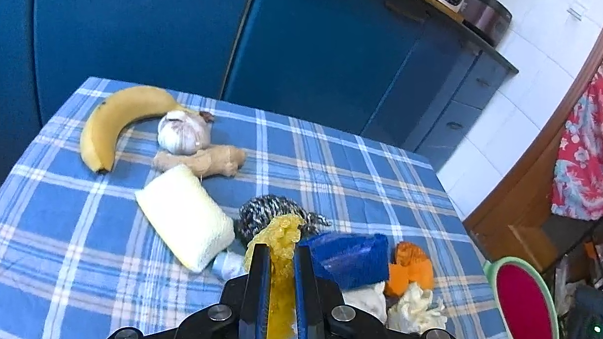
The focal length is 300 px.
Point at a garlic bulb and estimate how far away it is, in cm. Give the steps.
Pixel: (183, 133)
Opposite edges: (157, 131), (211, 131)
Apparent size = 211 − 157 = 54 px
Physical size ≈ 5.4 cm
Distance from the camera = focal length × physical size / apparent size = 300 × 5.4 / 54 = 30.0 cm
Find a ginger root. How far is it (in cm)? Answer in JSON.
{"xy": [203, 161], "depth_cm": 27.7}
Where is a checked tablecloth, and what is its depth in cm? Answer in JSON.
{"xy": [60, 281], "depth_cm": 16.5}
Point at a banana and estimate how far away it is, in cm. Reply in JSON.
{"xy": [114, 123], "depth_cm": 26.5}
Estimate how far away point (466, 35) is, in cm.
74.9
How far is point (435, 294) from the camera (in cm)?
27.7
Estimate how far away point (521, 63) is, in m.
1.002
